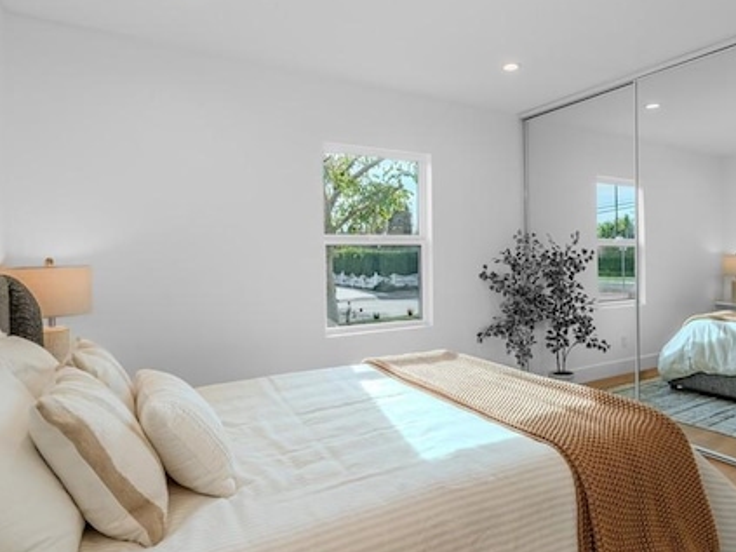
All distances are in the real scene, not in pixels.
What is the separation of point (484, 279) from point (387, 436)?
2702mm

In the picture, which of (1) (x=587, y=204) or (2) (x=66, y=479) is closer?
(2) (x=66, y=479)

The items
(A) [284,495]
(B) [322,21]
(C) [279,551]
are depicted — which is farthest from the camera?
(B) [322,21]

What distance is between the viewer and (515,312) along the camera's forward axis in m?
4.12

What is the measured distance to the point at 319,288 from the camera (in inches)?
141

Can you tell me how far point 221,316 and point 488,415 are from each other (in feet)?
6.55

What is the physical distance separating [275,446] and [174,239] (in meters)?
1.86

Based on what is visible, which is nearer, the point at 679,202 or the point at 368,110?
the point at 679,202

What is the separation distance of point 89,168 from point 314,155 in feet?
4.34

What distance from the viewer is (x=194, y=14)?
2.69 m

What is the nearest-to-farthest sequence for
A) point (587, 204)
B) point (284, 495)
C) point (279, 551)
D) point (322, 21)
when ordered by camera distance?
point (279, 551)
point (284, 495)
point (322, 21)
point (587, 204)

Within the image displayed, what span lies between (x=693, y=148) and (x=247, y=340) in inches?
126

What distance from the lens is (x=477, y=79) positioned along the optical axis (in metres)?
3.49

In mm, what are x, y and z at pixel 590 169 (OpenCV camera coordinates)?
(1732, -825, 3623)

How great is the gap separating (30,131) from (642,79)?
3.73 m

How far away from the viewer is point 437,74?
341 cm

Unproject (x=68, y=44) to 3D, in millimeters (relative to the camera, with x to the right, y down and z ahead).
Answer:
(-1624, -1284, 2913)

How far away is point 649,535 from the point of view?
4.74ft

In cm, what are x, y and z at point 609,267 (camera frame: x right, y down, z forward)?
(182, -7, 352)

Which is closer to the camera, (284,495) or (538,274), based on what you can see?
(284,495)

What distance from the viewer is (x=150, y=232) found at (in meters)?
3.13

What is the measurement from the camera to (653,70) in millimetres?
3057

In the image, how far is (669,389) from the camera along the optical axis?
330 cm
